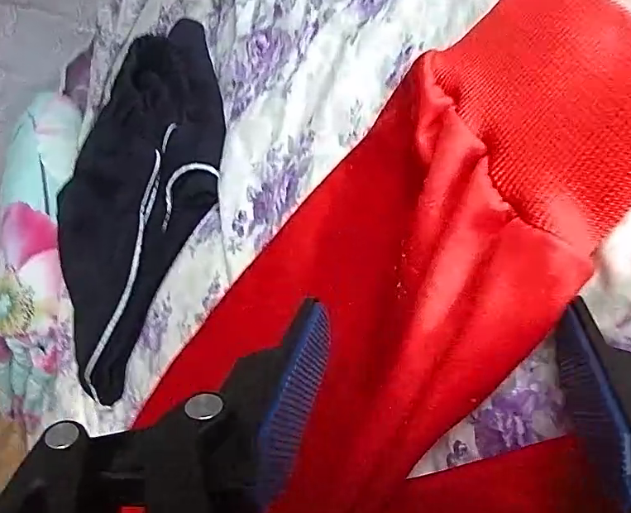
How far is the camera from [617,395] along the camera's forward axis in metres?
0.074

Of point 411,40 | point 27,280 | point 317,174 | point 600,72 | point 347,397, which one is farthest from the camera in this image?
point 27,280

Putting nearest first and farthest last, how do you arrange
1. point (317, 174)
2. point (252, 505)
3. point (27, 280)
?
1. point (252, 505)
2. point (317, 174)
3. point (27, 280)

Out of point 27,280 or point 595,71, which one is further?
point 27,280

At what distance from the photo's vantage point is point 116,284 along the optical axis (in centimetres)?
33.2

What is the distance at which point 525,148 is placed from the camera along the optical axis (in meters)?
0.114

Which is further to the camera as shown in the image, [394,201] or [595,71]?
[394,201]

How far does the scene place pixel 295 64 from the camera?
9.55 inches

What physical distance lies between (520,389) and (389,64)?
0.127 m

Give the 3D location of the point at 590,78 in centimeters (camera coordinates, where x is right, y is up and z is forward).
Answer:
(6.4, 4.2, 10.3)

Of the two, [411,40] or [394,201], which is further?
[411,40]

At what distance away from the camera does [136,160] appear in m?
0.299

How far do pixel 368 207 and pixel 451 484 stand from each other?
87 millimetres

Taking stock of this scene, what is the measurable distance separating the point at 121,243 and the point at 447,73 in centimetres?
25.4

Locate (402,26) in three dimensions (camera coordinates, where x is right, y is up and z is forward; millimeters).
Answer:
(31, 88, 179)

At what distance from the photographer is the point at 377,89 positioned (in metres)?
0.186

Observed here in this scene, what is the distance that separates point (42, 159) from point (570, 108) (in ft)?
2.530

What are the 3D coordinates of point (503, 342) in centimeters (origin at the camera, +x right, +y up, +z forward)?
(4.2, -2.1, 11.0)

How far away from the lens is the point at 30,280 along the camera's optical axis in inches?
23.45

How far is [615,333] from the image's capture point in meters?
0.097

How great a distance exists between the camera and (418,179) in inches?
5.56

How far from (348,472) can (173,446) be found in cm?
7.1

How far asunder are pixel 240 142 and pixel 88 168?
0.574 ft
